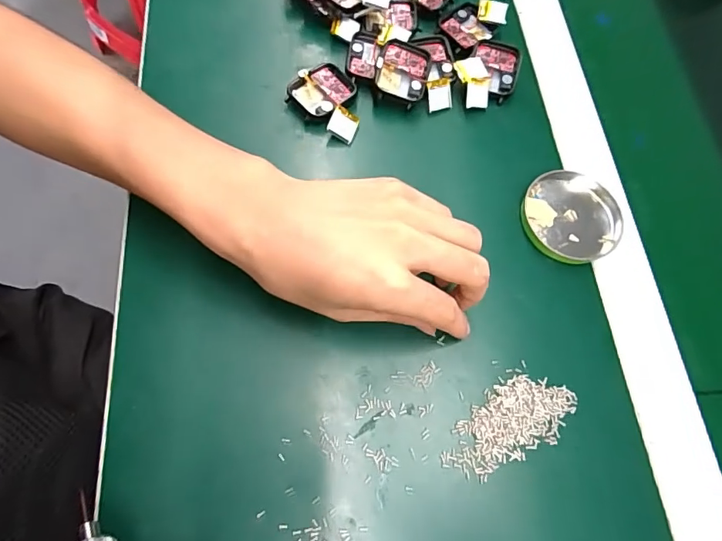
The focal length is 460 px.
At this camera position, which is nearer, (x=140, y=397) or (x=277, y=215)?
(x=277, y=215)

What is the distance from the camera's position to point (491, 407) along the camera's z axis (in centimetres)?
26.5

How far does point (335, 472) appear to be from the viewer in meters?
0.247

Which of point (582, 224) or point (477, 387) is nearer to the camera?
point (477, 387)

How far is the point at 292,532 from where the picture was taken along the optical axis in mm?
235

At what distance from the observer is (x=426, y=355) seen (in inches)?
10.73

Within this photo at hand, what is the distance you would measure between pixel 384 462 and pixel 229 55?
0.303 meters

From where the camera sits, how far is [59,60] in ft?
0.815

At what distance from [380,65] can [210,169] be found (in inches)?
6.20

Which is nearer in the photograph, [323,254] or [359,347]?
[323,254]

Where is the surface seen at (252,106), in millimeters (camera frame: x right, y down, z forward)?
(-77, -116, 329)

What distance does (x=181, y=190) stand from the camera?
230 mm

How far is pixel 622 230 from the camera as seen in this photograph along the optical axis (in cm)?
31.1

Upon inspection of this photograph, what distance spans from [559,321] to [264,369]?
0.182 m

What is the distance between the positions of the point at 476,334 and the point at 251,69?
24.7cm

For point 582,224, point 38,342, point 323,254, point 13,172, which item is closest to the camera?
point 323,254

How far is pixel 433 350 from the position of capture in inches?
10.79

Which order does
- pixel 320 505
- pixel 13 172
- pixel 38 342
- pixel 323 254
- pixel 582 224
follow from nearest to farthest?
pixel 323 254, pixel 320 505, pixel 582 224, pixel 38 342, pixel 13 172

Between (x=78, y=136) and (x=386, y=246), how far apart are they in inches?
6.83

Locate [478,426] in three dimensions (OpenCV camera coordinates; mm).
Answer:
(66, 88, 261)

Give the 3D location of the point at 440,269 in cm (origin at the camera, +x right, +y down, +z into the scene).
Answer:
(3.9, -0.1, 22.7)

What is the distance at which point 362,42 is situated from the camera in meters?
0.348

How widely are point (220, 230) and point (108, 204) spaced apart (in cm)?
112.8
